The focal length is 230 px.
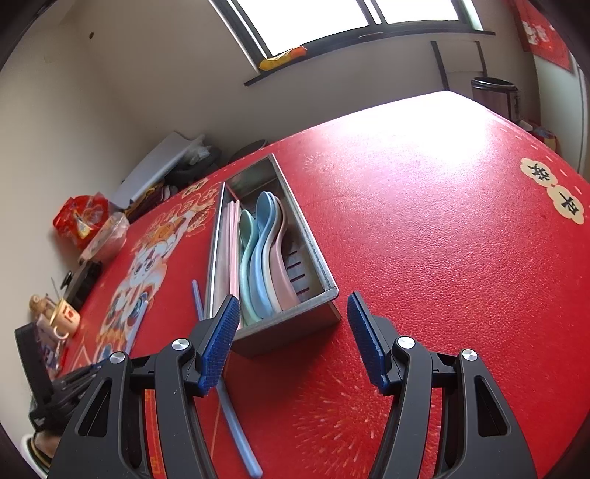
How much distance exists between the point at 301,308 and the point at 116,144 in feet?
4.80

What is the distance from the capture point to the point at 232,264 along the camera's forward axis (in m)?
0.21

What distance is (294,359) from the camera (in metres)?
0.15

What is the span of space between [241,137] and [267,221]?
116.0cm

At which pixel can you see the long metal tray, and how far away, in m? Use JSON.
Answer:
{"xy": [325, 280], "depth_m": 0.130}

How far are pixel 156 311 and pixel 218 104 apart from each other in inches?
46.90

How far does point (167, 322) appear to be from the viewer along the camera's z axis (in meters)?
0.24

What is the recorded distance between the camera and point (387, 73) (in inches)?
33.14

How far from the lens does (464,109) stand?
0.27m

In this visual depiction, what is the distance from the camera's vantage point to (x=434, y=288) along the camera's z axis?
132mm

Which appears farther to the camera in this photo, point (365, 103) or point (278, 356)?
point (365, 103)

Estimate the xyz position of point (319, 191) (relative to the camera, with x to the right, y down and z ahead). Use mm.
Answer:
(35, -66, 276)

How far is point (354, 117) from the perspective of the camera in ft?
1.38

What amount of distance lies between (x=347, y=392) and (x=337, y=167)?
10.70 inches

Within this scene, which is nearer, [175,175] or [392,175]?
[392,175]

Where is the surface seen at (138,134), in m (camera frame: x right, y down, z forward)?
(-0.992, -0.721, 1.107)

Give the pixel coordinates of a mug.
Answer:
[65,317]

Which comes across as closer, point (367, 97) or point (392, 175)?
point (392, 175)

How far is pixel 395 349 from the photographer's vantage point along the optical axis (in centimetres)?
7.0
